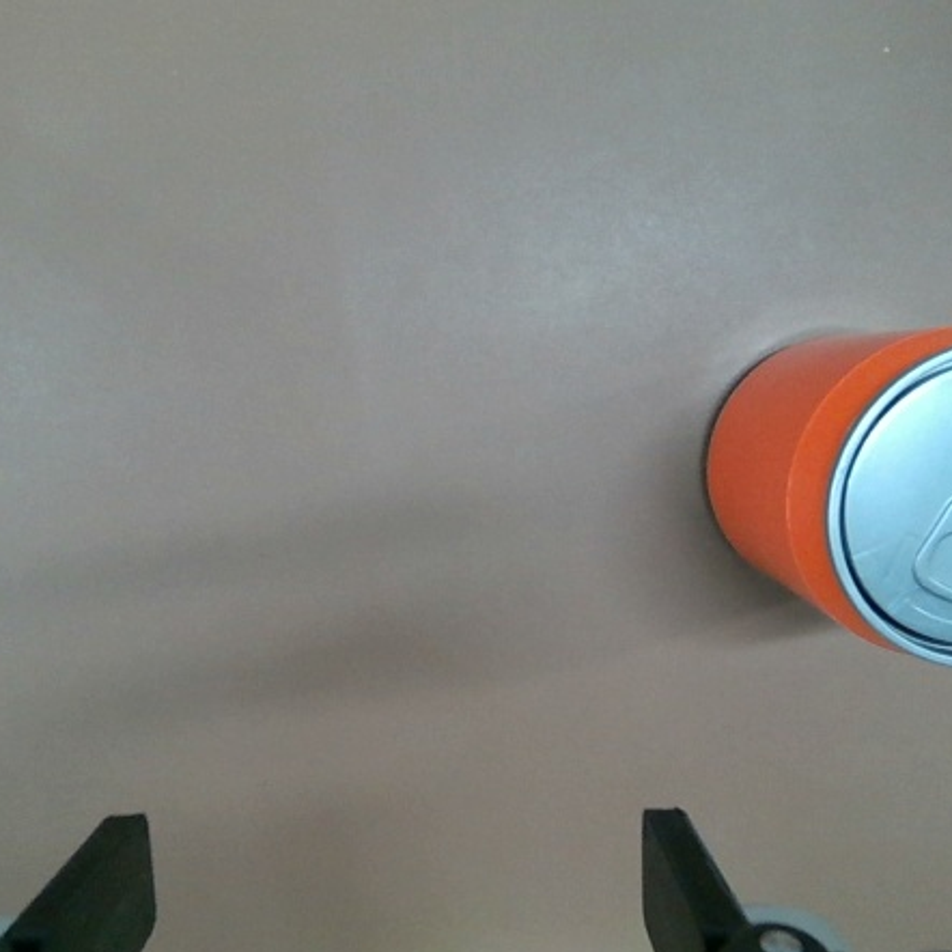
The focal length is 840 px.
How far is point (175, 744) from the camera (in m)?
0.68
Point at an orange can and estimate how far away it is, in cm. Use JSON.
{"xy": [933, 483], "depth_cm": 41.2}
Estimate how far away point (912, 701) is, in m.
0.64
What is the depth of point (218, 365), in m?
0.61
